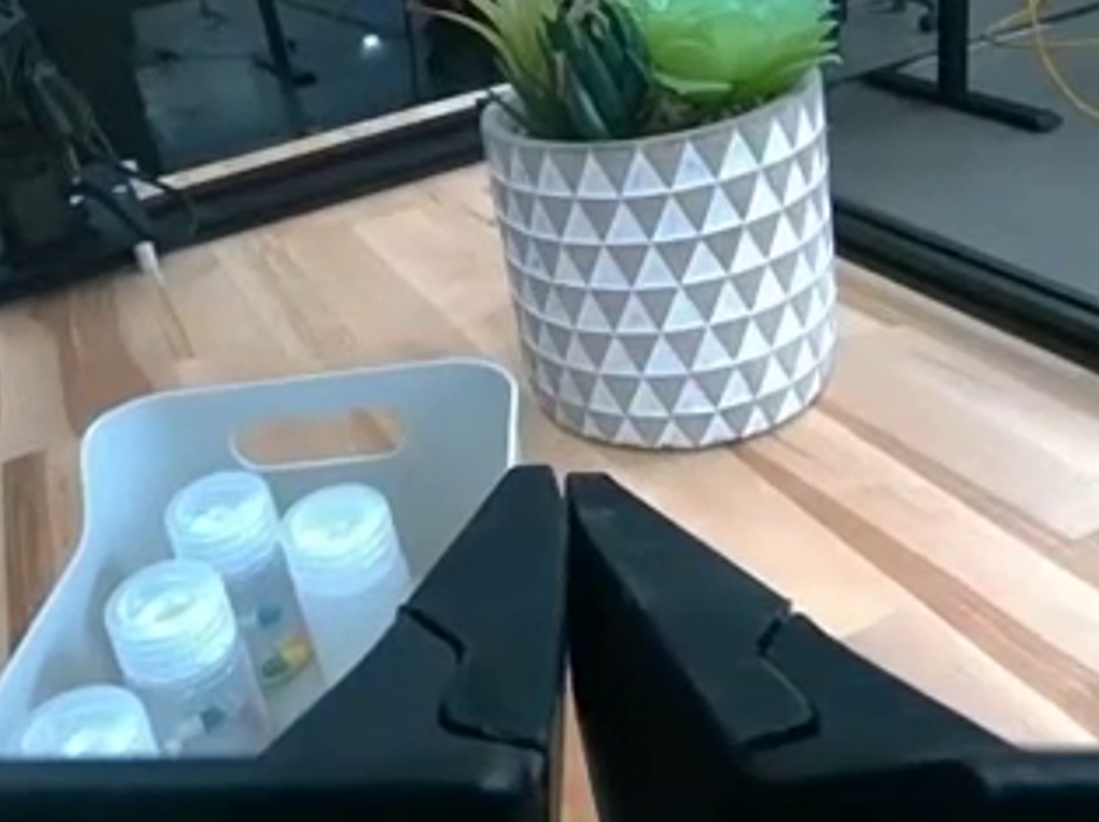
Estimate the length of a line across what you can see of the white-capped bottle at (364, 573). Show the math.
True size ≈ 3.0 cm
Opposite edges: (300, 593), (404, 562)
Size in pixels = √((404 - 300)² + (593 - 562)²) = 109 px
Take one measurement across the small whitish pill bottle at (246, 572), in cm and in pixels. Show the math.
True size ≈ 6.7 cm
Opposite edges: (200, 479), (297, 673)
Size in pixels = √((297 - 200)² + (673 - 479)²) = 217 px
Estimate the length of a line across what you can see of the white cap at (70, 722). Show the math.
True size ≈ 2.9 cm
Opposite edges: (29, 722), (148, 722)
Size in pixels = 148 - 29 = 119 px
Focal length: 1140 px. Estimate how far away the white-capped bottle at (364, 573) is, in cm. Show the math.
Distance from the camera = focal length · true size / size in pixels = 1140 · 3.0 / 109 = 31.4 cm
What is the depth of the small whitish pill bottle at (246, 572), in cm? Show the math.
Distance from the camera = focal length · true size / size in pixels = 1140 · 6.7 / 217 = 35.2 cm
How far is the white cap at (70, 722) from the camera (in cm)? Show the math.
Distance from the camera = focal length · true size / size in pixels = 1140 · 2.9 / 119 = 27.8 cm
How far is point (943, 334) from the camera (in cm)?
48.4
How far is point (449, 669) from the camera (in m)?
0.066
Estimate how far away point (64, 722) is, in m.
0.270
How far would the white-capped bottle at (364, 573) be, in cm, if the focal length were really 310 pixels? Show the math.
Distance from the camera = focal length · true size / size in pixels = 310 · 3.0 / 109 = 8.5 cm
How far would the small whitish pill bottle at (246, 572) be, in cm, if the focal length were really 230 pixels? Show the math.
Distance from the camera = focal length · true size / size in pixels = 230 · 6.7 / 217 = 7.1 cm
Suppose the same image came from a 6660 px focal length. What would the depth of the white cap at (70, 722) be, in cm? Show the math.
Distance from the camera = focal length · true size / size in pixels = 6660 · 2.9 / 119 = 162.3 cm
